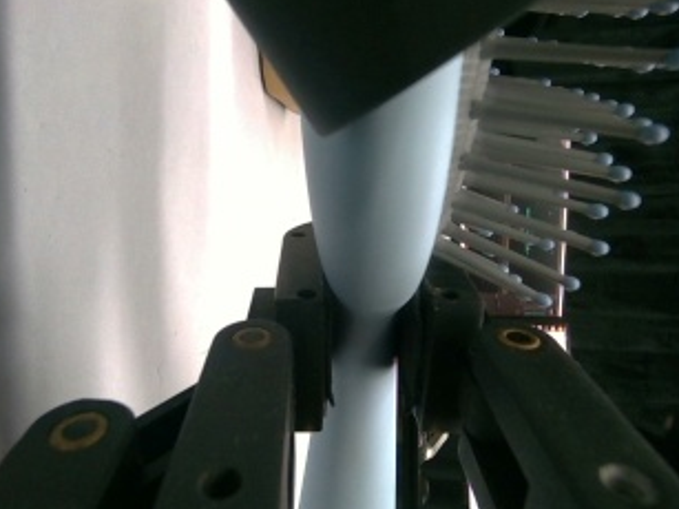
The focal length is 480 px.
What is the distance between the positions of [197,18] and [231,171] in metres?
0.058

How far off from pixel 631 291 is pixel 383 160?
273.2cm

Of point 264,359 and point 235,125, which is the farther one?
point 235,125

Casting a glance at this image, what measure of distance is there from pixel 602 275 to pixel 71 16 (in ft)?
8.696

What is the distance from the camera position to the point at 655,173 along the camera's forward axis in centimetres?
236.1

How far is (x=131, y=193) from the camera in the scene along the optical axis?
127mm

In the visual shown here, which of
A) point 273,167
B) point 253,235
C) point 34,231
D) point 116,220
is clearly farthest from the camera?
point 273,167

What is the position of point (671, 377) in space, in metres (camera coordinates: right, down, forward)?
(1.636, 0.607, 2.423)

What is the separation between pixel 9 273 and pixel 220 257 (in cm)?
9.9

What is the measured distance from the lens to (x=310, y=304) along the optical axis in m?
0.077

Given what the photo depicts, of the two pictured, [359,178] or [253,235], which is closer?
[359,178]

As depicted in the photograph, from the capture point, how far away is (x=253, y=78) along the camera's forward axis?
0.727 feet

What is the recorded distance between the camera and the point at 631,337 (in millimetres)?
2406

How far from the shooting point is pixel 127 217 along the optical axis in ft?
0.412

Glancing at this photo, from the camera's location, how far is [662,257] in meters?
2.385

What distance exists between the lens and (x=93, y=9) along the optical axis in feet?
0.365

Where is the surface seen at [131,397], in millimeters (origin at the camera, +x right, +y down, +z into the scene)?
(-57, 39, 127)

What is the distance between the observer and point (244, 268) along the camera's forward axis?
0.211m

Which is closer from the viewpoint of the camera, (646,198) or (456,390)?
(456,390)

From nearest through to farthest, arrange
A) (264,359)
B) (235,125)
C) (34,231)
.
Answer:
1. (264,359)
2. (34,231)
3. (235,125)

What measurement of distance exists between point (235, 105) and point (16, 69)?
0.117 metres

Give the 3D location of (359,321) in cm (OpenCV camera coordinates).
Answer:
(0.3, 1.2, 8.5)

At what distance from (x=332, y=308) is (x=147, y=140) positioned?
0.084 m
